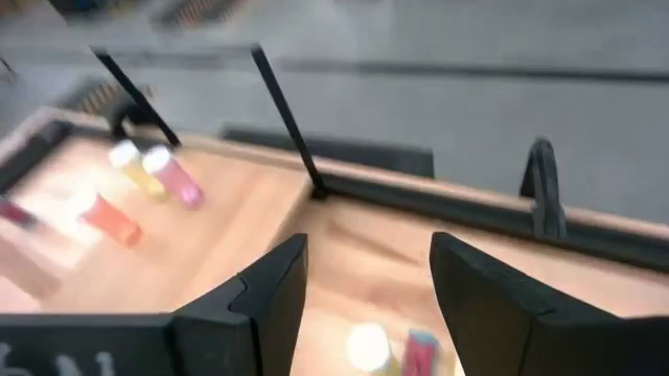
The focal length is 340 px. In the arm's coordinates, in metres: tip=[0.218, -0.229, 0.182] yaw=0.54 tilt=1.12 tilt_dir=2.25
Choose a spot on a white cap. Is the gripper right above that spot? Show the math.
White cap: pixel (368, 346)
Spot straight below the gripper: below the image
Error right in the image ≈ -0.031 m
Error up in the image ≈ 0.009 m
Image right, in the arm's axes = (cos(yaw), sin(yaw)) = (cos(0.54), sin(0.54)) = (0.858, 0.514)
Image up, in the arm's axes = (-sin(yaw), cos(yaw)) = (-0.514, 0.858)
Move = error right × image right + error up × image up = -0.031 × (0.858, 0.514) + 0.009 × (-0.514, 0.858) = (-0.031, -0.008) m
New position = tip + move = (0.218, -0.229) + (-0.031, -0.008) = (0.187, -0.237) m
Distance to move = √((-0.031)² + (-0.008)²) = 0.032 m
Lined up (within 0.02 m)? 0.032 ≥ 0.02, so no
